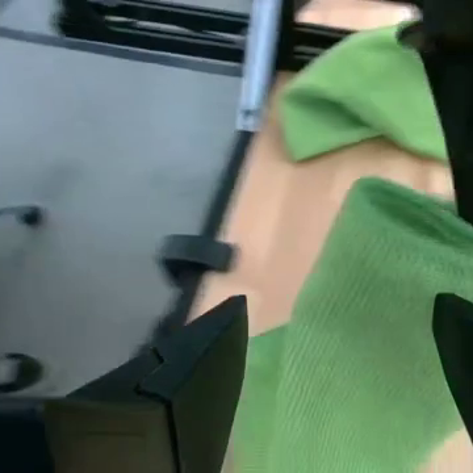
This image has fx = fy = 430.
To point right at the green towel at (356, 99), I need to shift 43 mm to the right and 38 mm up.
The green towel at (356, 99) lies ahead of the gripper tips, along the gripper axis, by 332 mm.
